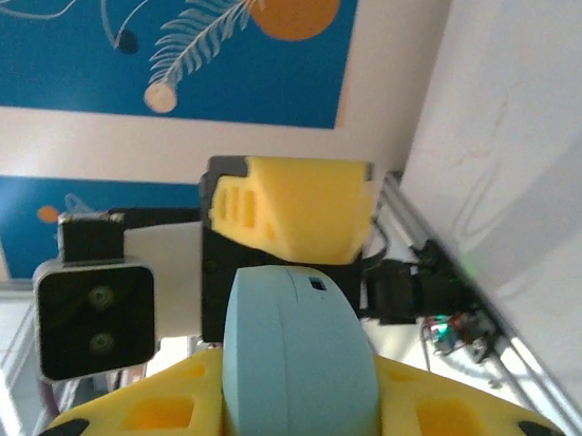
how far away is the spot at <326, 145> from the camera in this shot
Tell me briefly.
78.0 cm.

How far off is the spot at <540, 67> from whoever took this picture? Answer in a sentence.
I'd say 45.0 cm.

Distance of the spot at <170, 39> from the lens? Tell me briefly.
Depth: 64.6 cm.

Tell me if the spot at <154, 340> is farther away than the spot at <137, 80>. (Y/N)
N

Could you tell me how far apart the spot at <164, 23> and the spot at <540, 67> really are? Answer in a sentence.
I'd say 51.9 cm.

Can you tell how far the spot at <164, 23> is from the camera? Tell me briefly.
Somewhere near 63.3 cm.

What depth would a depth sensor at the camera report for the spot at <163, 20>? Tell me briefly.
Depth: 63.1 cm.

